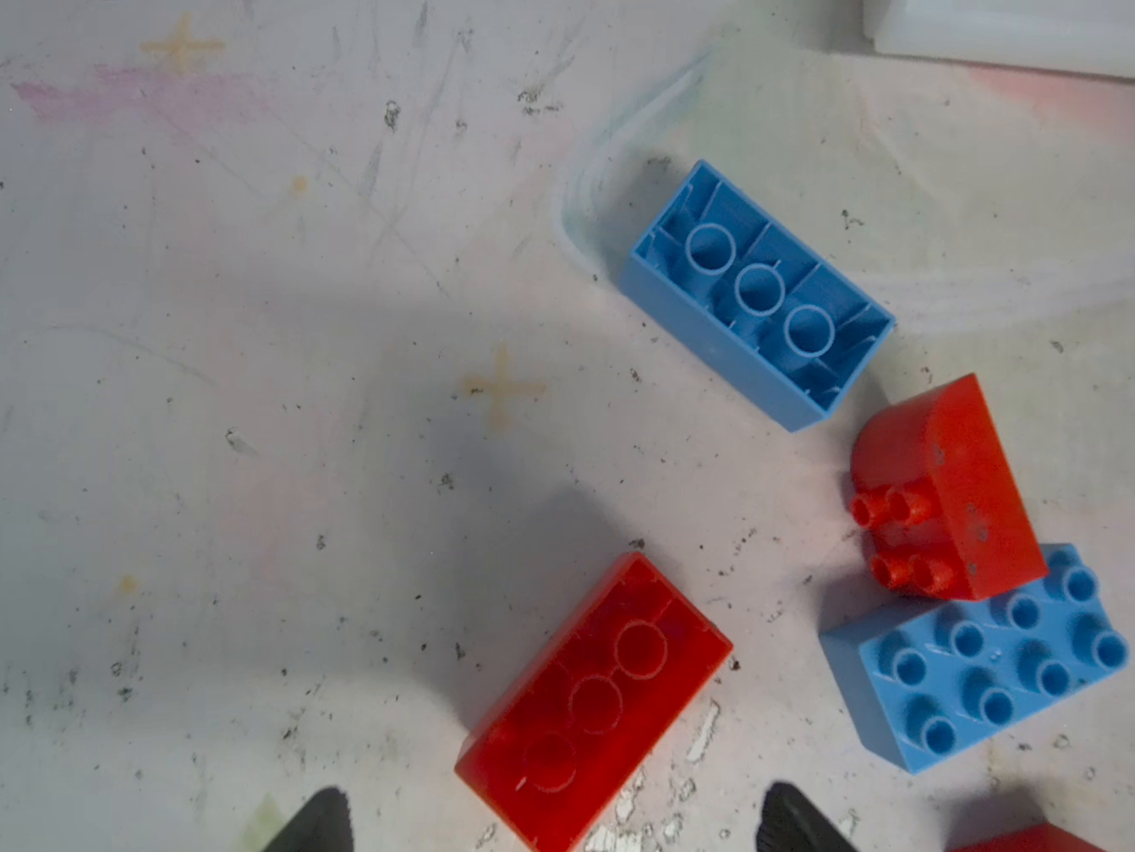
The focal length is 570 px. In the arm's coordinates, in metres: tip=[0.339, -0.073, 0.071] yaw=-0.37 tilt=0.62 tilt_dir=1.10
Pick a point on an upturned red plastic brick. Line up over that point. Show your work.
Upturned red plastic brick: pixel (596, 708)
Going straight down, the gripper lands at: (542, 729)
Error right in the image ~ 0.013 m
Error up in the image ~ 0.004 m
Image right, in the arm's axes = (cos(yaw), sin(yaw)) = (cos(-0.37), sin(-0.37)) = (0.932, -0.362)
Image up, in the arm's axes = (-sin(yaw), cos(yaw)) = (0.362, 0.932)
Move = error right * image right + error up * image up = 0.013 * (0.932, -0.362) + 0.004 * (0.362, 0.932) = (0.014, -0.001) m
Goal = tip + move = (0.339, -0.073) + (0.014, -0.001) = (0.353, -0.074) m
Length of the move = sqrt(0.014**2 + (-0.001)**2) = 0.014 m
Lined up before moving (within 0.02 m)? 0.014 < 0.02, so yes
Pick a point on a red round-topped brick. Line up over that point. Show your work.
Red round-topped brick: pixel (943, 489)
Going straight down, the gripper lands at: (542, 729)
Error right in the image ~ 0.097 m
Error up in the image ~ 0.052 m
Image right, in the arm's axes = (cos(yaw), sin(yaw)) = (cos(-0.37), sin(-0.37)) = (0.932, -0.362)
Image up, in the arm's axes = (-sin(yaw), cos(yaw)) = (0.362, 0.932)
Move = error right * image right + error up * image up = 0.097 * (0.932, -0.362) + 0.052 * (0.362, 0.932) = (0.109, 0.013) m
Goal = tip + move = (0.339, -0.073) + (0.109, 0.013) = (0.448, -0.060) m
Length of the move = sqrt(0.109**2 + 0.013**2) = 0.110 m
Lined up before moving (within 0.02 m)? 0.110 >= 0.02, so no
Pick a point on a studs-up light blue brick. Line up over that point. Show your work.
Studs-up light blue brick: pixel (971, 659)
Going straight down, the gripper lands at: (542, 729)
Error right in the image ~ 0.106 m
Error up in the image ~ 0.013 m
Image right, in the arm's axes = (cos(yaw), sin(yaw)) = (cos(-0.37), sin(-0.37)) = (0.932, -0.362)
Image up, in the arm's axes = (-sin(yaw), cos(yaw)) = (0.362, 0.932)
Move = error right * image right + error up * image up = 0.106 * (0.932, -0.362) + 0.013 * (0.362, 0.932) = (0.103, -0.026) m
Goal = tip + move = (0.339, -0.073) + (0.103, -0.026) = (0.442, -0.099) m
Length of the move = sqrt(0.103**2 + (-0.026)**2) = 0.106 m
Lined up before moving (within 0.02 m)? 0.106 >= 0.02, so no
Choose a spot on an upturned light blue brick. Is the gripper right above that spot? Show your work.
Upturned light blue brick: pixel (759, 294)
Going straight down, the gripper lands at: (542, 729)
Error right in the image ~ 0.059 m
Error up in the image ~ 0.102 m
Image right, in the arm's axes = (cos(yaw), sin(yaw)) = (cos(-0.37), sin(-0.37)) = (0.932, -0.362)
Image up, in the arm's axes = (-sin(yaw), cos(yaw)) = (0.362, 0.932)
Move = error right * image right + error up * image up = 0.059 * (0.932, -0.362) + 0.102 * (0.362, 0.932) = (0.092, 0.074) m
Goal = tip + move = (0.339, -0.073) + (0.092, 0.074) = (0.431, 0.001) m
Length of the move = sqrt(0.092**2 + 0.074**2) = 0.118 m
Lined up (within 0.02 m)? 0.118 >= 0.02, so no
